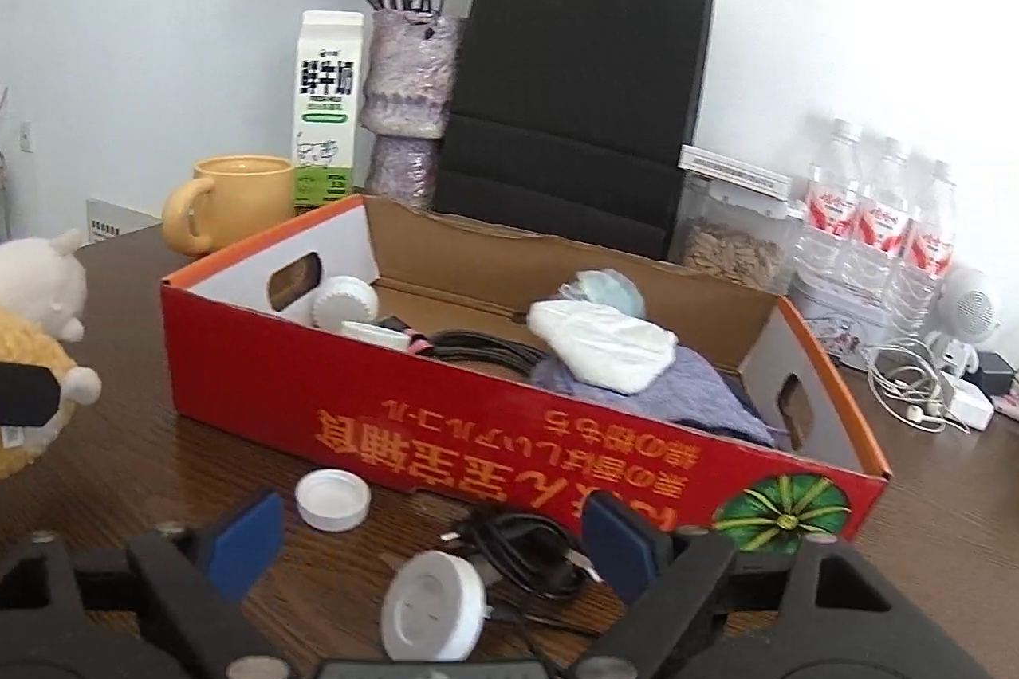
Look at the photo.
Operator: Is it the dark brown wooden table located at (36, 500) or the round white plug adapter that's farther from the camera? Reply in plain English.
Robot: The dark brown wooden table, it's more distant.
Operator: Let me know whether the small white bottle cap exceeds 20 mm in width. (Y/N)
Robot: Y
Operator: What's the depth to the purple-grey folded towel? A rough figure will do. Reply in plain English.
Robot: Estimated at 252 mm.
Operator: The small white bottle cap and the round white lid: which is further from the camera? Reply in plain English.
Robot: The farther one is the round white lid.
